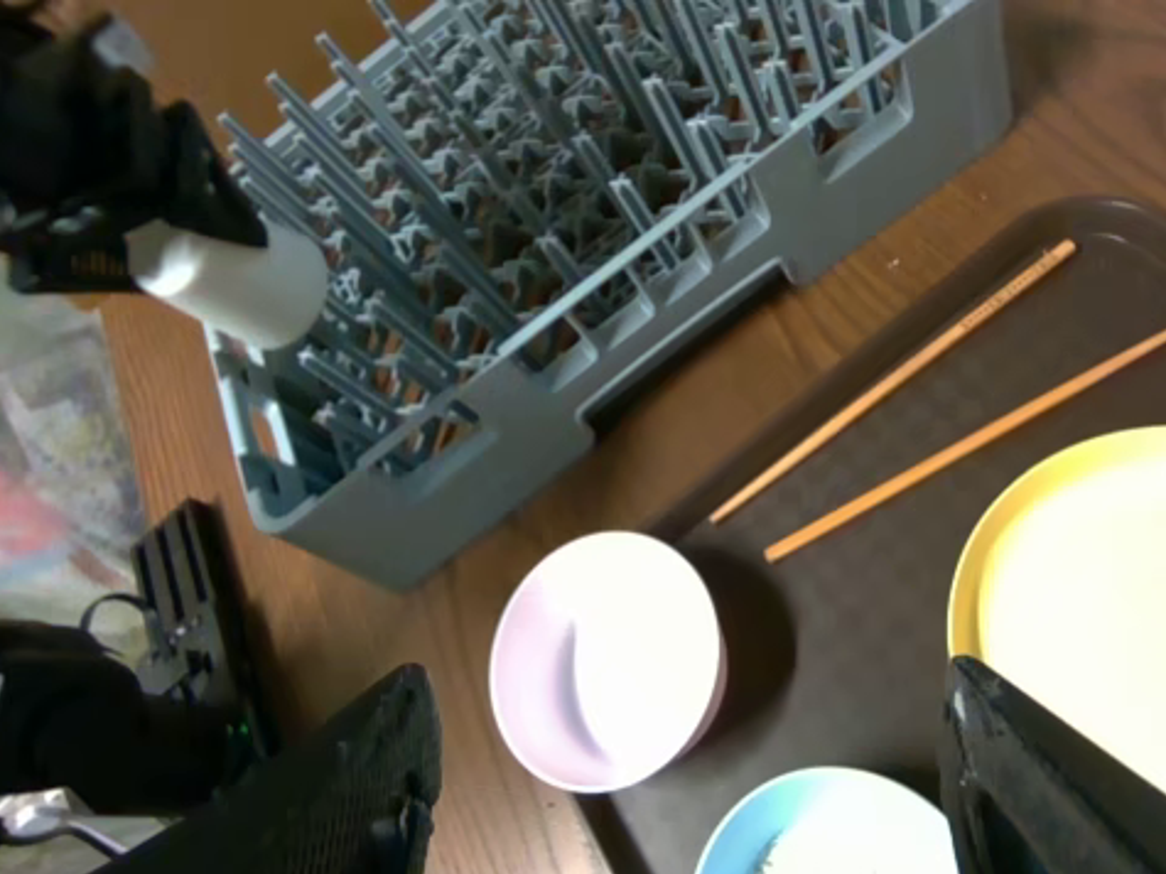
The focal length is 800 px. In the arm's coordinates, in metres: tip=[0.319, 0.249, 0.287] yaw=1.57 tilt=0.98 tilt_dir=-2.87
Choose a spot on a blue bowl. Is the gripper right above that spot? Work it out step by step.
Blue bowl: at (845, 794)
Going straight down, the gripper lands at: (934, 829)
Error right in the image: about -0.032 m
Error up in the image: about 0.013 m
Image right, in the arm's axes = (cos(yaw), sin(yaw)) = (cos(1.57), sin(1.57)) = (0.001, 1.000)
Image up, in the arm's axes = (-sin(yaw), cos(yaw)) = (-1.000, 0.001)
Move = error right * image right + error up * image up = -0.032 * (0.001, 1.000) + 0.013 * (-1.000, 0.001) = (-0.013, -0.032) m
Target = tip + move = (0.319, 0.249) + (-0.013, -0.032) = (0.306, 0.217) m
Distance to move = sqrt((-0.013)^2 + (-0.032)^2) = 0.035 m
Lined up (within 0.02 m)? 0.035 >= 0.02, so no
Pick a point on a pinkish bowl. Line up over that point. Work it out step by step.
Pinkish bowl: at (607, 661)
Going straight down, the gripper lands at: (934, 829)
Error right in the image: about -0.153 m
Error up in the image: about 0.081 m
Image right, in the arm's axes = (cos(yaw), sin(yaw)) = (cos(1.57), sin(1.57)) = (0.001, 1.000)
Image up, in the arm's axes = (-sin(yaw), cos(yaw)) = (-1.000, 0.001)
Move = error right * image right + error up * image up = -0.153 * (0.001, 1.000) + 0.081 * (-1.000, 0.001) = (-0.081, -0.153) m
Target = tip + move = (0.319, 0.249) + (-0.081, -0.153) = (0.238, 0.096) m
Distance to move = sqrt((-0.081)^2 + (-0.153)^2) = 0.173 m
Lined up before moving (within 0.02 m)? 0.173 >= 0.02, so no
